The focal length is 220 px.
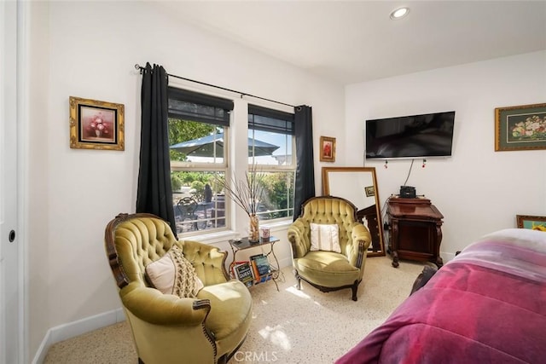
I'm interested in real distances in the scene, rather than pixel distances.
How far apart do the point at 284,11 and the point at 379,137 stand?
237 centimetres

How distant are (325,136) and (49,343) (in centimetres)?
368

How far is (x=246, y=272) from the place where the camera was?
7.50 ft

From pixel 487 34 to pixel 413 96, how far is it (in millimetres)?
1086

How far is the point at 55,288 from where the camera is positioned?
5.44 ft

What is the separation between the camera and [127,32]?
1921mm

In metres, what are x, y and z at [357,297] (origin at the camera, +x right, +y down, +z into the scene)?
(0.88, 1.20, 2.31)

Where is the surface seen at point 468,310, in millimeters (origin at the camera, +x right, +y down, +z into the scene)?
(688, 452, 780)

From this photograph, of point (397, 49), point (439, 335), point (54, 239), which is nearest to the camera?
point (439, 335)

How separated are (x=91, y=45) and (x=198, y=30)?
3.24 ft

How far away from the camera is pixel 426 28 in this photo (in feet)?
7.59

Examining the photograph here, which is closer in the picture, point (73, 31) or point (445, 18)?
point (73, 31)

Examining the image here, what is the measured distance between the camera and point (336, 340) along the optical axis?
5.58 feet

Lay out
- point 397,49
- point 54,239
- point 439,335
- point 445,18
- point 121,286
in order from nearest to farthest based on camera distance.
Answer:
point 439,335 < point 121,286 < point 54,239 < point 445,18 < point 397,49

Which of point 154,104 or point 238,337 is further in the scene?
point 154,104

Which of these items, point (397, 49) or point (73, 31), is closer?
point (73, 31)

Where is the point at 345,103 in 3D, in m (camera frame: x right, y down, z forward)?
(1.28, -1.40, 3.95)

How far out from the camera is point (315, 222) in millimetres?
2828

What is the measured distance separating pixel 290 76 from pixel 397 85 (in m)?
1.79

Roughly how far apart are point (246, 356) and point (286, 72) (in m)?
3.14

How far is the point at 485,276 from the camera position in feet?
3.35

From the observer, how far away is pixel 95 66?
179 cm

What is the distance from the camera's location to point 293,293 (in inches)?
93.6
